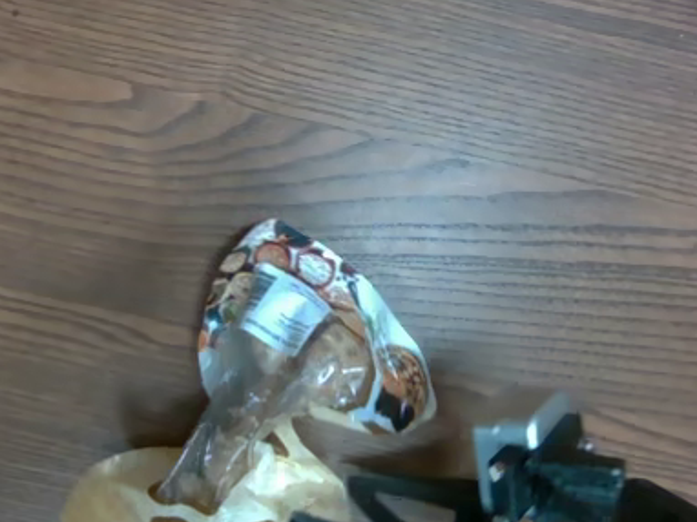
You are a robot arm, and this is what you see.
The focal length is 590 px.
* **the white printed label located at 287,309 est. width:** 36 millimeters
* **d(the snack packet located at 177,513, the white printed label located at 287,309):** 112 millimeters
